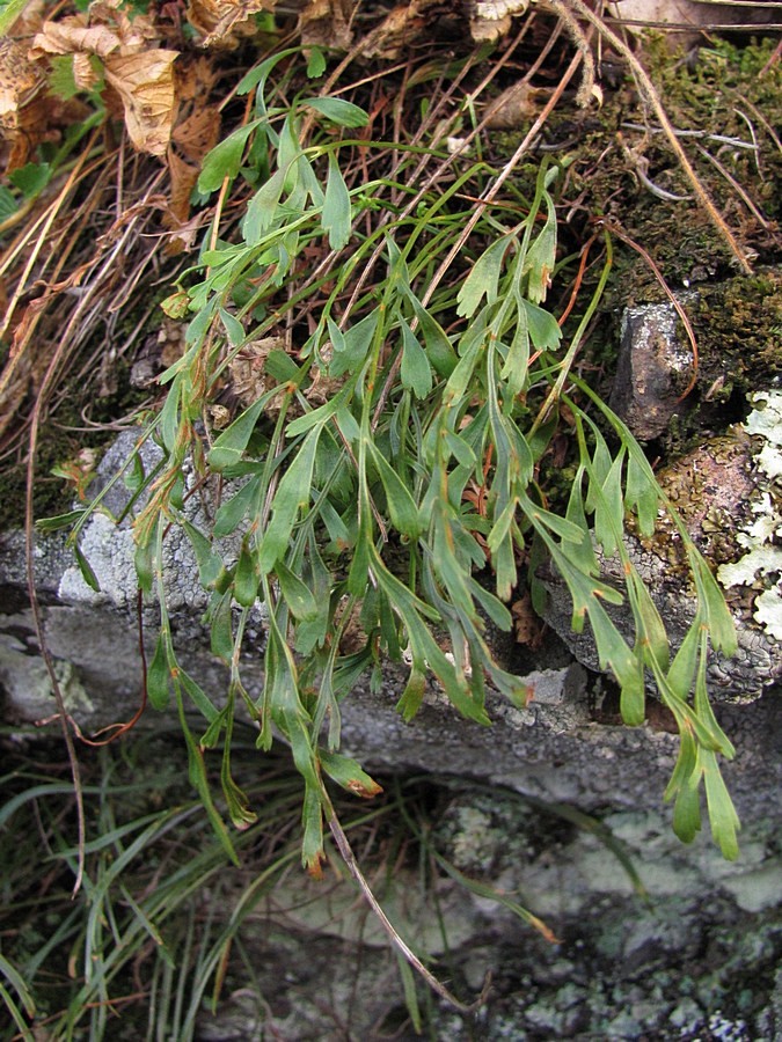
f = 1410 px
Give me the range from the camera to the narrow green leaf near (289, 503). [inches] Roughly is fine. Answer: 9 inches
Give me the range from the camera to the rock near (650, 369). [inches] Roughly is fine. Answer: 10 inches
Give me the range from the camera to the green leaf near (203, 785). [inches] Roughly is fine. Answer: 9 inches
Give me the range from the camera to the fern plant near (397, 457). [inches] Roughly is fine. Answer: 9 inches
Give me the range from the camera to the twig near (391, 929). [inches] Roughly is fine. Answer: 9 inches
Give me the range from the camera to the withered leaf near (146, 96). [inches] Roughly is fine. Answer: 11 inches
